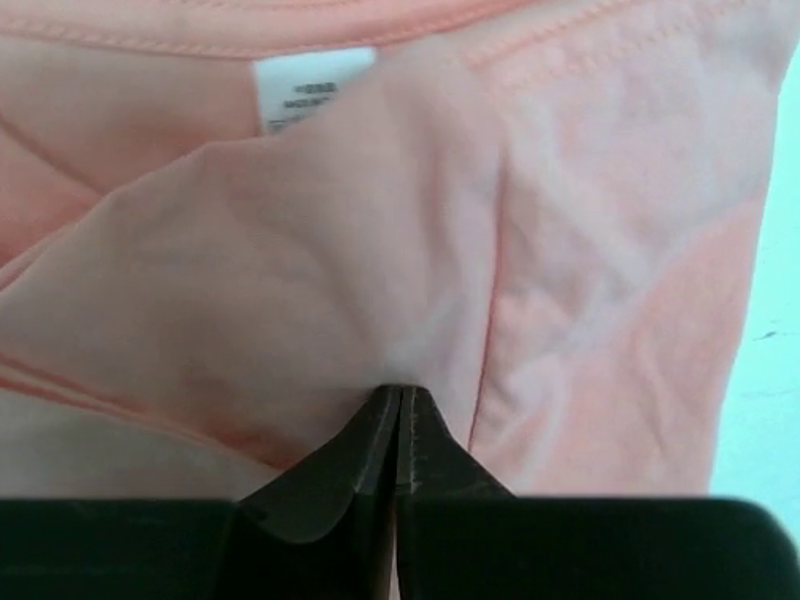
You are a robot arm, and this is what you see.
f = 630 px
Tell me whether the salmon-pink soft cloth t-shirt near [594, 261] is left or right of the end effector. right
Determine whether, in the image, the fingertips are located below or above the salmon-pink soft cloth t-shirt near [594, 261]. Below.
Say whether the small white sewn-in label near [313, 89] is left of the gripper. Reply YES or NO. YES.
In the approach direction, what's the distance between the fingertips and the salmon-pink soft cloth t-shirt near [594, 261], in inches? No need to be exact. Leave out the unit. 1
